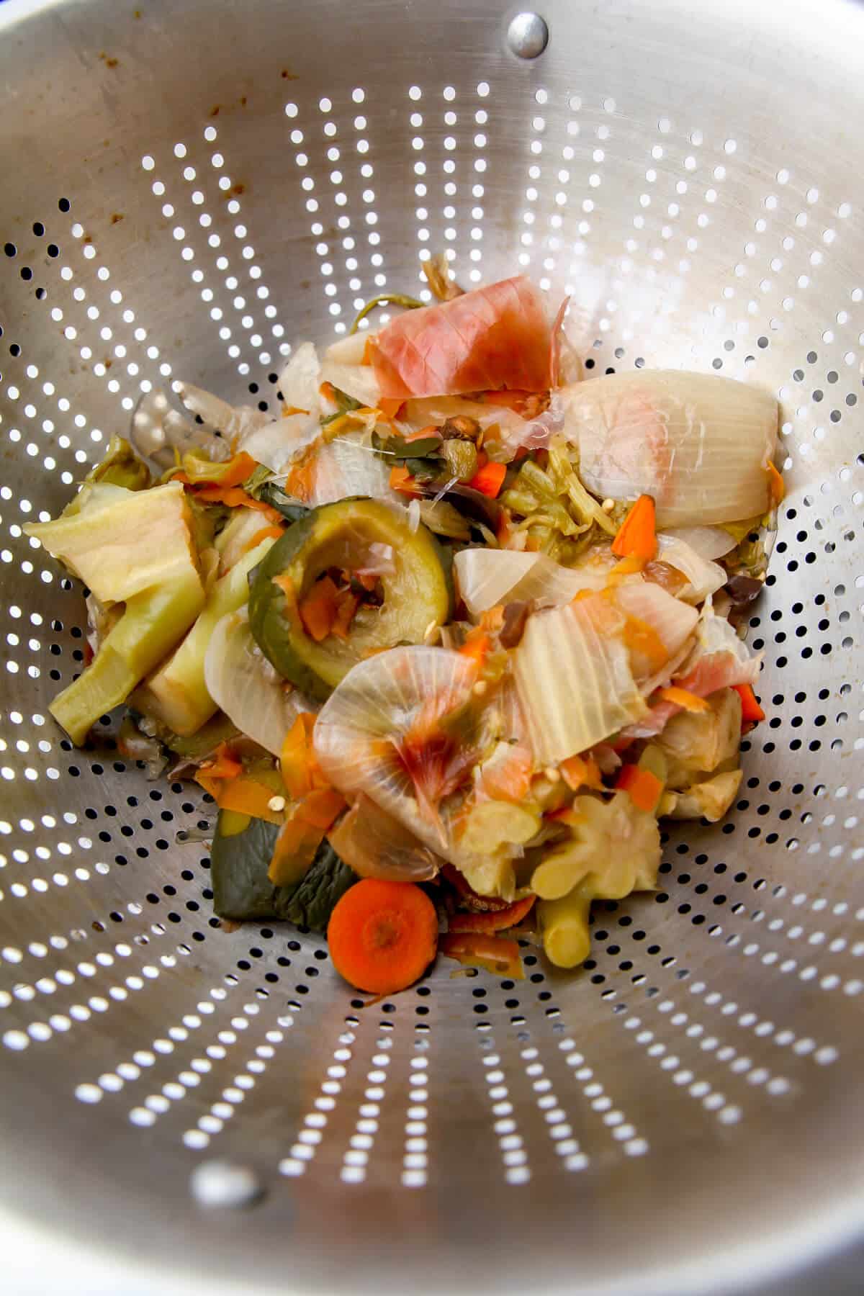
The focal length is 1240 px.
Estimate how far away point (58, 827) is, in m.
0.301
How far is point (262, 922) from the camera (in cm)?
30.5
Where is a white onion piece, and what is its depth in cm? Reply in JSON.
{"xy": [677, 442], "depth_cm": 31.7}
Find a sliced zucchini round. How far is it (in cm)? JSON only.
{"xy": [348, 554], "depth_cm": 30.4}
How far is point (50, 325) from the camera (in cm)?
33.0
